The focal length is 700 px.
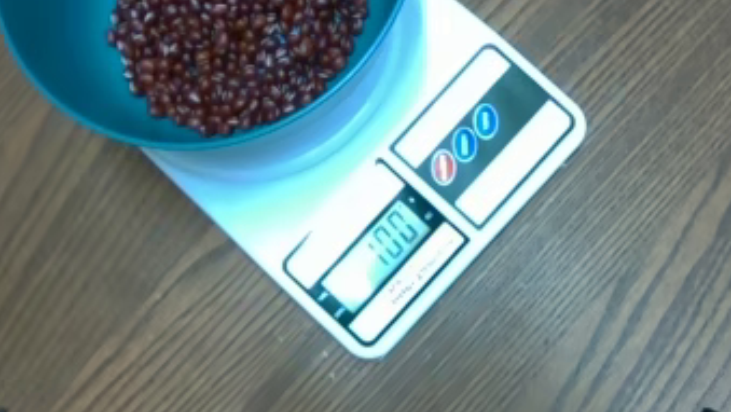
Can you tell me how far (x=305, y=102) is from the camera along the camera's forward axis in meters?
0.304

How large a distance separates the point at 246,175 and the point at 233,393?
0.104 m

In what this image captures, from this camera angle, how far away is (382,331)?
12.45 inches

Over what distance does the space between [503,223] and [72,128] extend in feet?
0.743

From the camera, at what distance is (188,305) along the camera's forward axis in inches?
13.47

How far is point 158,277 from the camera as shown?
13.62 inches

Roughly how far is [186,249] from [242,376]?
0.225ft

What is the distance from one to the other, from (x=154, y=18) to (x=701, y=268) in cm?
27.3

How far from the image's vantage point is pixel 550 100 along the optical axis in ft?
1.062

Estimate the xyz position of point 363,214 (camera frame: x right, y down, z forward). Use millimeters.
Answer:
(-1, 4, 321)

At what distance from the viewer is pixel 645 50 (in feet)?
1.114

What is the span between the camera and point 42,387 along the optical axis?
1.126 ft

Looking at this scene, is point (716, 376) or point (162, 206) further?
point (162, 206)

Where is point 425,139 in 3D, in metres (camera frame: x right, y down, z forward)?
(0.028, -0.031, 0.323)

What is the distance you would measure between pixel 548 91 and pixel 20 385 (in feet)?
0.965

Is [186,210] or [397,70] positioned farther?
[186,210]

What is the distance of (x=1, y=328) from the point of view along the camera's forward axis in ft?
1.150

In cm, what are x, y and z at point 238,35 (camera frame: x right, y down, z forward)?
(-5.6, -7.5, 31.1)

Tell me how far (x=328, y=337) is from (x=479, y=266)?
0.079 m

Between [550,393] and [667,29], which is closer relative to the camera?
[550,393]

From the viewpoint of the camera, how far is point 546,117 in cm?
32.3
